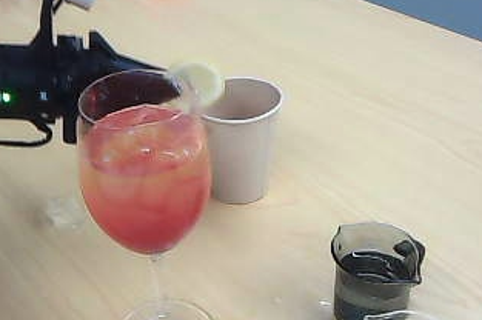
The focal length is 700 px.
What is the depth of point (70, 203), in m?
0.632
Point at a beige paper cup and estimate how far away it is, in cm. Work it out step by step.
Position in the image: (233, 171)
Edges: (226, 202), (248, 76)
Apparent size = √((248 − 226)² + (202 − 76)²) = 128 px
Physical size ≈ 11.2 cm
Depth = focal length × physical size ÷ apparent size = 700 × 11.2 ÷ 128 = 61.2 cm
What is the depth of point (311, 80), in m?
0.788
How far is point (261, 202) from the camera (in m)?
0.616
